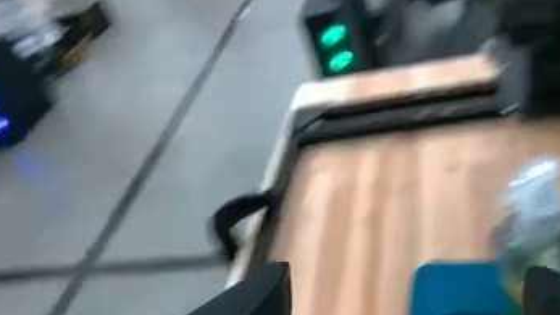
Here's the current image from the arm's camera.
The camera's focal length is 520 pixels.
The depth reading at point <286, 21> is 3.61 meters.
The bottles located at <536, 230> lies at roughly 0.27 meters from the camera.
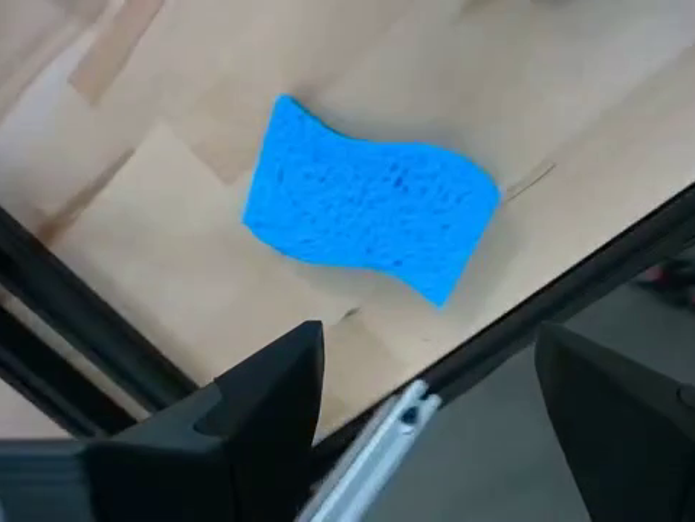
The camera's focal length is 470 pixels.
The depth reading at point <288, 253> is 0.23 meters.
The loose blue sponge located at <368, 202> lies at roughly 0.22 meters from the camera.
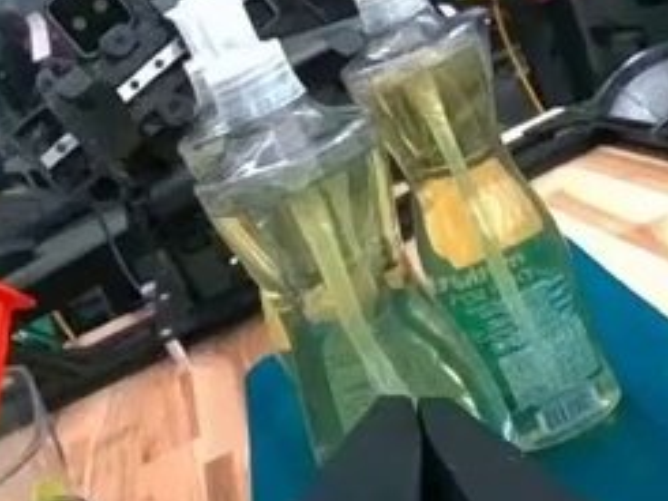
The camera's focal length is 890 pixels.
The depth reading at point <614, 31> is 3.80 meters.
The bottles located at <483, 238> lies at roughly 0.39 meters from the camera.
